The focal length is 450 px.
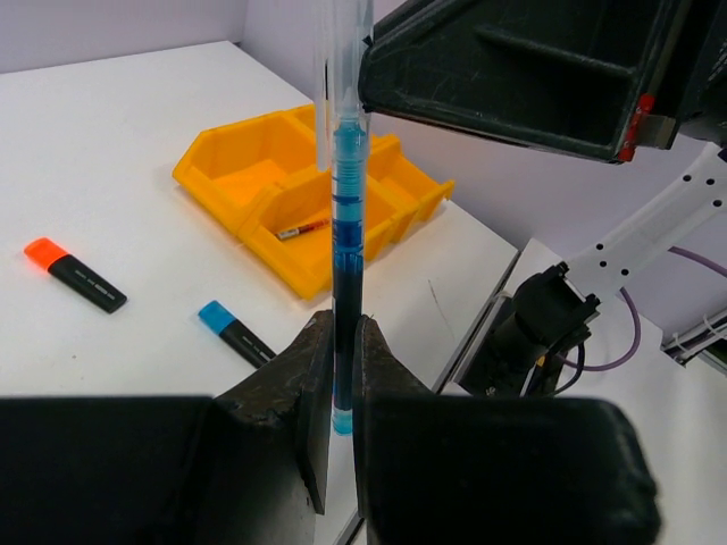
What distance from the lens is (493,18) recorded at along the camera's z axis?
10.8 centimetres

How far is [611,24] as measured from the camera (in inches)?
4.81

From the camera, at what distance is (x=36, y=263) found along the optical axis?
0.435 m

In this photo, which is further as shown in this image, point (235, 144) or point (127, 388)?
point (235, 144)

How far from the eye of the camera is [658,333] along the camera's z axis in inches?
29.88

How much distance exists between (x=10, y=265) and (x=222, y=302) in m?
0.199

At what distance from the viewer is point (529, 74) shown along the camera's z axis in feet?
0.384

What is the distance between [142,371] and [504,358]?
411mm

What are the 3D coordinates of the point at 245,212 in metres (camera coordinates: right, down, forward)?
(-0.136, -0.074, 0.518)

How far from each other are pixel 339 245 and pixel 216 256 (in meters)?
0.426

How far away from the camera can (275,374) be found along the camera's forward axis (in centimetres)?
9.3

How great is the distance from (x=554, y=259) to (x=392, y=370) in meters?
0.764

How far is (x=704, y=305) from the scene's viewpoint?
2.336 feet

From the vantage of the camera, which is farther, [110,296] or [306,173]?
[306,173]

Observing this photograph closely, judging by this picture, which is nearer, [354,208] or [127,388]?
[354,208]

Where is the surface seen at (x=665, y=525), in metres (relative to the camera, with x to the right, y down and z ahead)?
(0.349, 0.287, 0.510)

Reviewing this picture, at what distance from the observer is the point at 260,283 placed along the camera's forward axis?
521 millimetres

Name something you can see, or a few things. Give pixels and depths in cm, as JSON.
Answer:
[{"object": "blue pen", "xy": [345, 239], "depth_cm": 12.9}, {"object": "red pen", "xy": [301, 231], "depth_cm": 58.8}]
